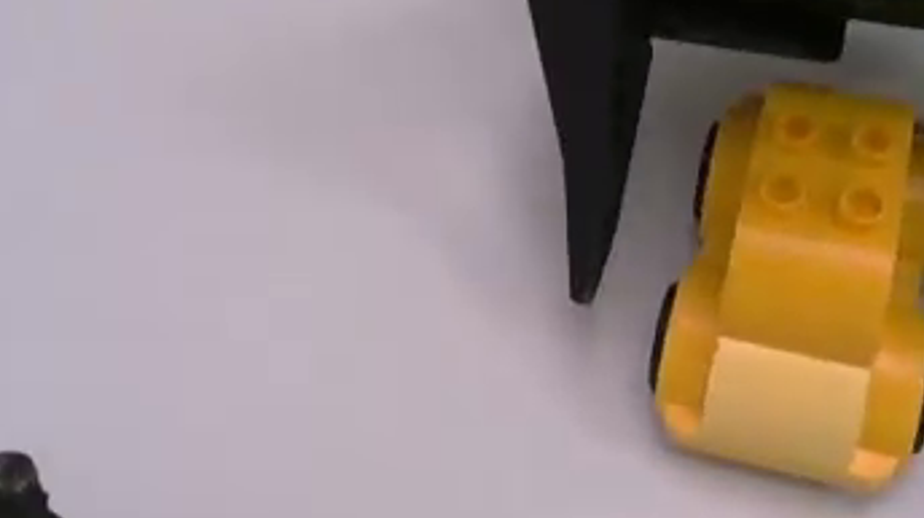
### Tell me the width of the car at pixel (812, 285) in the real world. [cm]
~4.9 cm

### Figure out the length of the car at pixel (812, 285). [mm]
~84 mm

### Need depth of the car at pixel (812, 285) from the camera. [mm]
~212 mm

